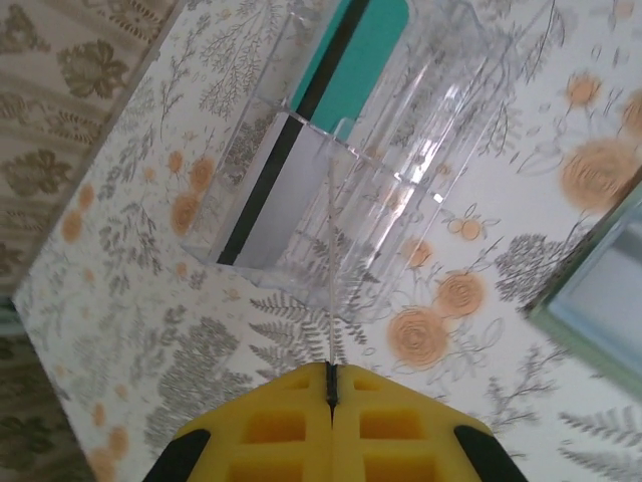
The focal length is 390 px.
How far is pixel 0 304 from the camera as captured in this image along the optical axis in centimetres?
51.5

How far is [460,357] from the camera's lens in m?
0.25

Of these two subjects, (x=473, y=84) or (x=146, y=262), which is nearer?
(x=473, y=84)

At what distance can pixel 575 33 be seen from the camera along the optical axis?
235mm

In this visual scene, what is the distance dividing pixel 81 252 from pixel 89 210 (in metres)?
0.05

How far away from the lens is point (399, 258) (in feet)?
0.90

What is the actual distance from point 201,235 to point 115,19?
29.0cm

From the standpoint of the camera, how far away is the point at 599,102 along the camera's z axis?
0.745ft

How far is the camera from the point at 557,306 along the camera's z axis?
221 mm

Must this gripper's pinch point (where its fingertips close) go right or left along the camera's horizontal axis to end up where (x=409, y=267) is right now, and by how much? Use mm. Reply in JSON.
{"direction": "right", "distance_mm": 57}

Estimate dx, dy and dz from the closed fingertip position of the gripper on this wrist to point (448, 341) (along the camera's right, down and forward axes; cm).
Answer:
(8.0, 3.1, 16.2)

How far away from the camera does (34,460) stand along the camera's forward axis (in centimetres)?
43.7

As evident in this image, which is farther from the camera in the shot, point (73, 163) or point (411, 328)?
point (73, 163)

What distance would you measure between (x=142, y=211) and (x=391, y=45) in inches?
11.51

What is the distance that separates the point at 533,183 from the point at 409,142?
8.5 centimetres

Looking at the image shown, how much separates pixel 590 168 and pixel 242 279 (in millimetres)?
262

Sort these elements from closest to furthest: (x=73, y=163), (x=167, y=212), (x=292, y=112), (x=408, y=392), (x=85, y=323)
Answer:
(x=408, y=392), (x=292, y=112), (x=167, y=212), (x=85, y=323), (x=73, y=163)

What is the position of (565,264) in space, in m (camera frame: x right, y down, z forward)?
(0.143, 0.014, 0.230)

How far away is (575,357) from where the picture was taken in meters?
0.22

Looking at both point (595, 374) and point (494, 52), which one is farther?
point (494, 52)

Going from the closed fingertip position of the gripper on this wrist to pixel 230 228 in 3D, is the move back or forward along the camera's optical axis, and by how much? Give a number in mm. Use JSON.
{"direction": "forward", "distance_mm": 130}

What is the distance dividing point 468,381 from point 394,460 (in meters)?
0.22

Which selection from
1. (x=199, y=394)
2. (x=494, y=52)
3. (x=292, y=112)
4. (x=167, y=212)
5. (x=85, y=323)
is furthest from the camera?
(x=85, y=323)

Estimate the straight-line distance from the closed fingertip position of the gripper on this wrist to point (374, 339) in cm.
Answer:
19.1

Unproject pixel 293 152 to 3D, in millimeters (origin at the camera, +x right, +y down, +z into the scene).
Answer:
(-18, -52, 228)

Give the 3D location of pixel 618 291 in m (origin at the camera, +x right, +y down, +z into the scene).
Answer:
(0.158, 0.027, 0.208)

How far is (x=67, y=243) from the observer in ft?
1.49
